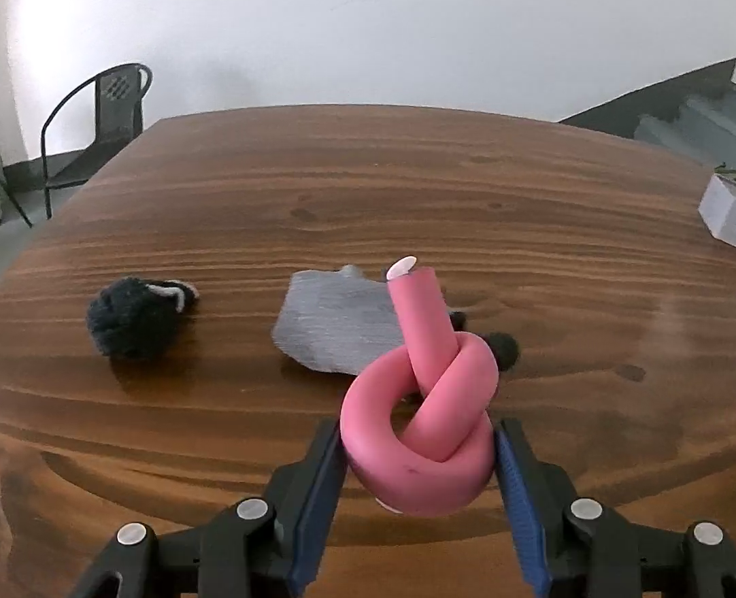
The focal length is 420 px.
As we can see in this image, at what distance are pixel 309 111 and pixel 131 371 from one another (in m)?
0.481

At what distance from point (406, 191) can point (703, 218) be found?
37.3cm

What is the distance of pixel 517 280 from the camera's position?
284mm

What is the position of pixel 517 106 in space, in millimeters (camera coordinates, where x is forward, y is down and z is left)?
(1612, -855, -628)

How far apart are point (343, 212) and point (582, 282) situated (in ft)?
0.662

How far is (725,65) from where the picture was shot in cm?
118.9

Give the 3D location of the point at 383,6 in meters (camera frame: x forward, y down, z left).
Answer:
(1.399, -1.188, -0.025)

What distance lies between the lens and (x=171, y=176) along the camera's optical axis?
0.422 meters

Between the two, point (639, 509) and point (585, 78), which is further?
point (585, 78)

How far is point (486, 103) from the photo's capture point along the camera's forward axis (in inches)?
64.03

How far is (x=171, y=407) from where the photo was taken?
20.5cm

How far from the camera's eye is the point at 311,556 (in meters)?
0.071

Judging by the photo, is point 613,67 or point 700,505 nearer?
point 700,505

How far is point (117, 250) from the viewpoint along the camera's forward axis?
1.040 ft

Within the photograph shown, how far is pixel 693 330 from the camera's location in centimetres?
24.6

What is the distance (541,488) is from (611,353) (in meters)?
0.196

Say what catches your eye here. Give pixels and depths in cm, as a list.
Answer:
- bench [156,456]: 18.3 cm
